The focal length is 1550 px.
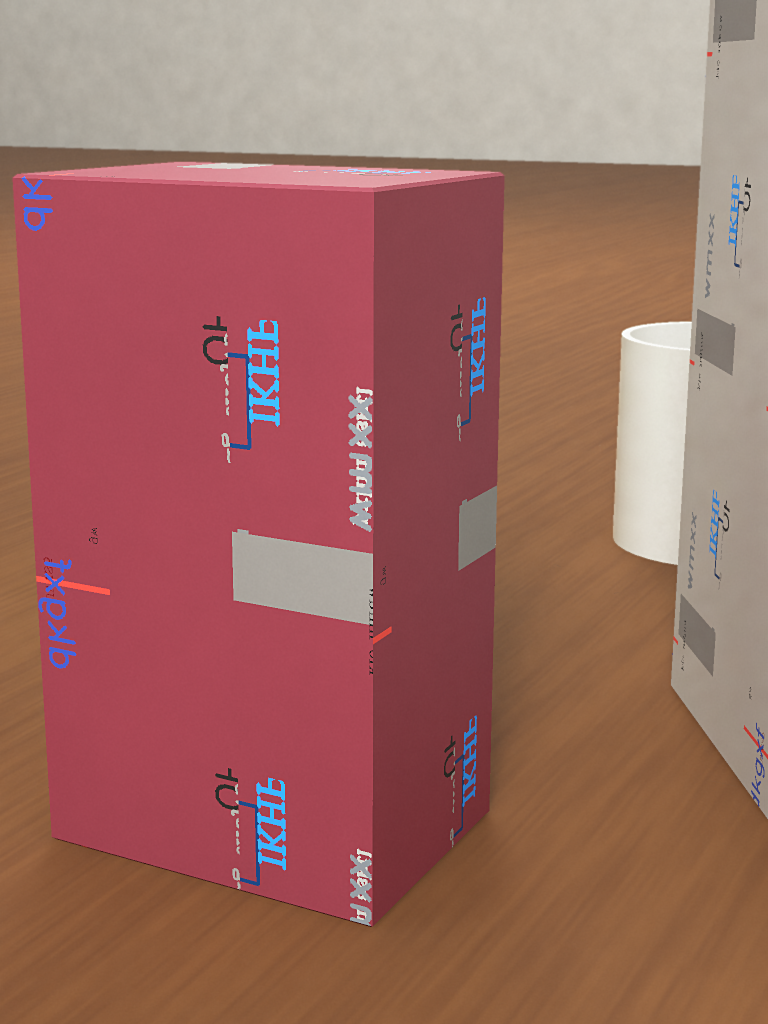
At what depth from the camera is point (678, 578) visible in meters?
0.481

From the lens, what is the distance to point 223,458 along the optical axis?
0.340 metres

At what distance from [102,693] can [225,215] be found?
12.1 cm

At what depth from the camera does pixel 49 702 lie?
381 millimetres

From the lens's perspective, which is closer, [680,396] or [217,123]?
[680,396]

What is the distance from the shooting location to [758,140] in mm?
399

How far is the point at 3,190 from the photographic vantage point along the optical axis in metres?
2.675

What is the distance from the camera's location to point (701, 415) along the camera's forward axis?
0.453 m

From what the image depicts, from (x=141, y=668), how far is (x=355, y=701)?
0.188 ft

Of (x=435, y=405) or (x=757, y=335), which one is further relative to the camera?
(x=757, y=335)

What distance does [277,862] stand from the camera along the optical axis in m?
0.360

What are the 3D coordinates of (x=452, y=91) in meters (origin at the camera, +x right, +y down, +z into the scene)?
(0.167, -1.026, 3.780)

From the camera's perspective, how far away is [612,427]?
86.2 cm

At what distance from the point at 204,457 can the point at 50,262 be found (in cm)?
5.7

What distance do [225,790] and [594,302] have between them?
3.414ft

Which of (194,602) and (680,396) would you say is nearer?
(194,602)

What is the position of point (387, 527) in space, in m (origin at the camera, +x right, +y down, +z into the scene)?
(0.001, 0.003, 0.332)
